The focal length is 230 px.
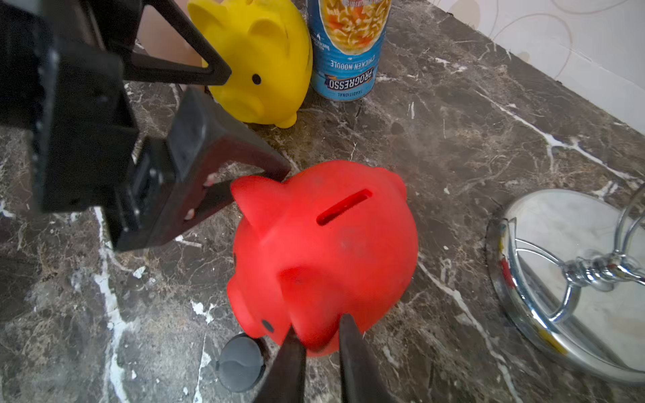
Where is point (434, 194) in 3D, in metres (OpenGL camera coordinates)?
(0.116, 0.005, -0.231)

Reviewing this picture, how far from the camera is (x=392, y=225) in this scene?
4.44 inches

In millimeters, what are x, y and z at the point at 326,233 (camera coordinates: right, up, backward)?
(2, -14, -99)

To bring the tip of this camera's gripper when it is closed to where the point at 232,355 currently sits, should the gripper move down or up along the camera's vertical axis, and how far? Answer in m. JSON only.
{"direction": "down", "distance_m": 0.058}

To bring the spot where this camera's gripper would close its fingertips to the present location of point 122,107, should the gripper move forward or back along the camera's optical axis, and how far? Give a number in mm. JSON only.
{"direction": "back", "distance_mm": 20}

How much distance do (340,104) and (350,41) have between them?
69 millimetres

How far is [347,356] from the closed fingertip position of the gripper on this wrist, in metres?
0.027

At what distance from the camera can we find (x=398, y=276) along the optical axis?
11.1cm

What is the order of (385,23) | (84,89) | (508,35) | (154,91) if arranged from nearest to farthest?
(84,89)
(385,23)
(154,91)
(508,35)

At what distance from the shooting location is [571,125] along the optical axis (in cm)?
27.0

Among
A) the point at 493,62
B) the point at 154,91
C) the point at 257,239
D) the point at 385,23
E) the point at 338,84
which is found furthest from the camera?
the point at 493,62

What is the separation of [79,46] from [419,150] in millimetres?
260

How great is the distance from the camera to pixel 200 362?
0.172m

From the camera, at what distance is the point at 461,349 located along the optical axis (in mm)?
178

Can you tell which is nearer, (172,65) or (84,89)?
(84,89)

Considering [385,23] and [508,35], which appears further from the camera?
[508,35]

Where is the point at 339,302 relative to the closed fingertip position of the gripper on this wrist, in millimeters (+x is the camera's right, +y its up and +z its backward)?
(7, 11, 0)

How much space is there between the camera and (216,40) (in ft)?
0.587

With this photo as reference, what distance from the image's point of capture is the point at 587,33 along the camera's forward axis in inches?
11.30

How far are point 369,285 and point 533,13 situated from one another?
1.465 ft

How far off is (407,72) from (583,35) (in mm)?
227

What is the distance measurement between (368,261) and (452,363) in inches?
5.57

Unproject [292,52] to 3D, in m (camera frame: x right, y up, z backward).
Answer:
(-0.024, 0.116, -0.189)

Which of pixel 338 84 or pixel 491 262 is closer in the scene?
pixel 491 262

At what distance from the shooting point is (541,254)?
189 millimetres

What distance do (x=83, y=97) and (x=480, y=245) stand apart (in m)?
0.271

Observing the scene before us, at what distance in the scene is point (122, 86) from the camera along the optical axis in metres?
0.069
